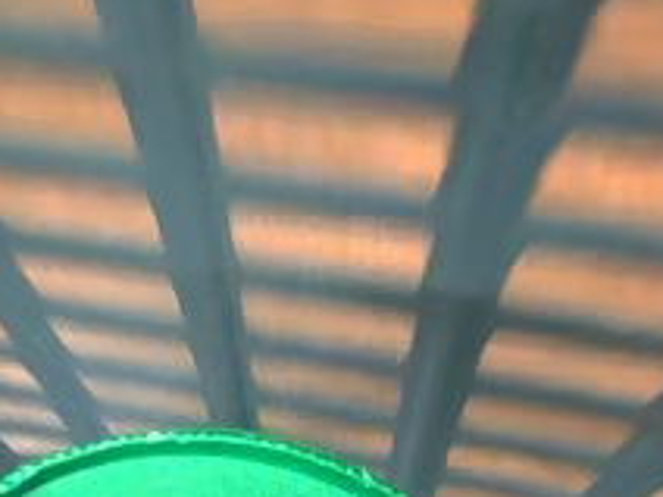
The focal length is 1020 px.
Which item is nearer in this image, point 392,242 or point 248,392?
point 392,242

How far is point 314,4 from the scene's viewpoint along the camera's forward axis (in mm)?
88

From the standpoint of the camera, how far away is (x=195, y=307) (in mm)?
148

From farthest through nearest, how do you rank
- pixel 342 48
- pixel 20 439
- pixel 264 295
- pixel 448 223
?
pixel 20 439 → pixel 264 295 → pixel 448 223 → pixel 342 48

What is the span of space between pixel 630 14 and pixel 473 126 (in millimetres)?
20

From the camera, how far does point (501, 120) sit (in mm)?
97

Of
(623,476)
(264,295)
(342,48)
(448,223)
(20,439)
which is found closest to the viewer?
(342,48)

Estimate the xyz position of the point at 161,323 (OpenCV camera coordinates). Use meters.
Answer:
(-0.027, 0.012, 0.155)

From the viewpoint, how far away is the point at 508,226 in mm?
112

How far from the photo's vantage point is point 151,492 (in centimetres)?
8.5

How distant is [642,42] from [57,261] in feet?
0.291

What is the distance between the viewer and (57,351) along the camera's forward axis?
6.92 inches

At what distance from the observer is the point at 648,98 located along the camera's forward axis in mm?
91

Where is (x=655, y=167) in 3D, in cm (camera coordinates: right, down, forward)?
(3.0, -0.7, 9.9)

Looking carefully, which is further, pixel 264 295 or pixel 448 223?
pixel 264 295

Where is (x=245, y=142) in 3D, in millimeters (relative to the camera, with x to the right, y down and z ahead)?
(-9, -11, 108)

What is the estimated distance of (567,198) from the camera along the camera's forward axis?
4.18 inches

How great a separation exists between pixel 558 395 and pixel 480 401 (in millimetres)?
13

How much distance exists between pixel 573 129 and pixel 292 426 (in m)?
0.102

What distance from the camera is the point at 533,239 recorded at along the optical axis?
11.4cm

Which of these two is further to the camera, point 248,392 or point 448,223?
point 248,392

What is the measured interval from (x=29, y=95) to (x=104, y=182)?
0.66 inches
